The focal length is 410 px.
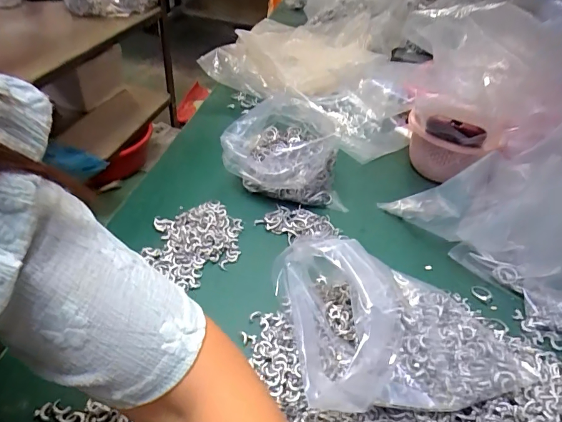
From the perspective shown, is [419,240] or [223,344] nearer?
[223,344]

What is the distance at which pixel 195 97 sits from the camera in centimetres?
230.1

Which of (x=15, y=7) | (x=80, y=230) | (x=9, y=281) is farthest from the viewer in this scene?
(x=15, y=7)

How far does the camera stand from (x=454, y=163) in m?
0.611

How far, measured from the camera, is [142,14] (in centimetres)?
163.6

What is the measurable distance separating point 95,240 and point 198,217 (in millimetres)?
314

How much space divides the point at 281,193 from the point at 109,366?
38.5 centimetres

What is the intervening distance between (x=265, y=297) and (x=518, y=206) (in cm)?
31.2

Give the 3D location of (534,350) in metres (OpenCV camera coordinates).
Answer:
(0.269, 0.148, 0.431)

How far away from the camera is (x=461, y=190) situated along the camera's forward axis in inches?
22.10

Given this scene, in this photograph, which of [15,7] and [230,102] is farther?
[15,7]

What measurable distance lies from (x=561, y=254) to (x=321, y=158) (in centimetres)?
32.2

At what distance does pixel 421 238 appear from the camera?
55.0 cm

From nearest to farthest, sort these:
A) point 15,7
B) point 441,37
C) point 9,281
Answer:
point 9,281 → point 441,37 → point 15,7

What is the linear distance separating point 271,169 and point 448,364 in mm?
318

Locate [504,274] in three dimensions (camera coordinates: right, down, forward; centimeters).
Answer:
(27.6, 7.9, 50.1)

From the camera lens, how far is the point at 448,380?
357 mm

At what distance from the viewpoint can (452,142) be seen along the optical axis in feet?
1.905

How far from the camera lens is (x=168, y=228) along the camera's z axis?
1.702 feet

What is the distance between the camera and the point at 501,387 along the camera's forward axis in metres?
0.357

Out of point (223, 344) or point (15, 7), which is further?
point (15, 7)

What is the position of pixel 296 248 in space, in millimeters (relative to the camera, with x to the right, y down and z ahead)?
(16, 36, 396)

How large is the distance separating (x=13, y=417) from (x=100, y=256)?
0.747ft
